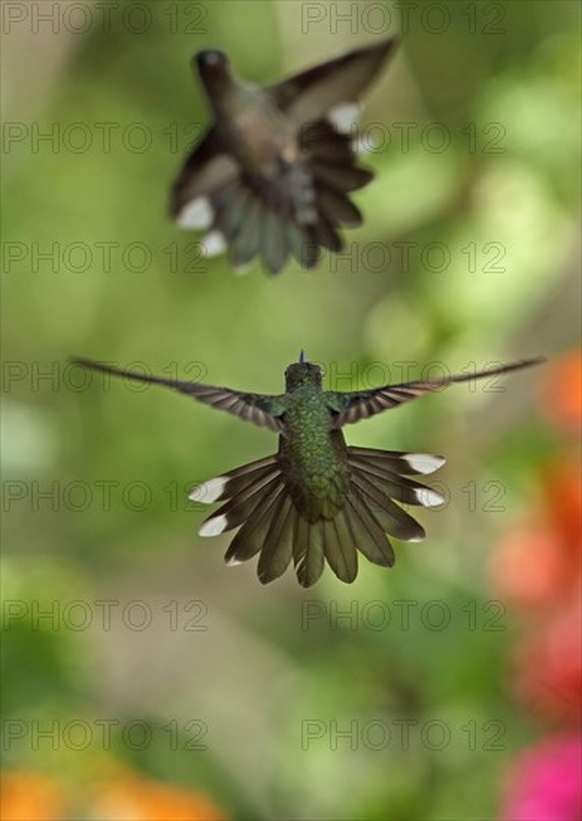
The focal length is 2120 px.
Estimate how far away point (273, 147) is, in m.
0.589
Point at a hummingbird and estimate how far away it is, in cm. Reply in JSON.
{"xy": [315, 472], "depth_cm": 57.2}
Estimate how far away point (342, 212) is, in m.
0.569
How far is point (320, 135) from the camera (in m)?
0.590
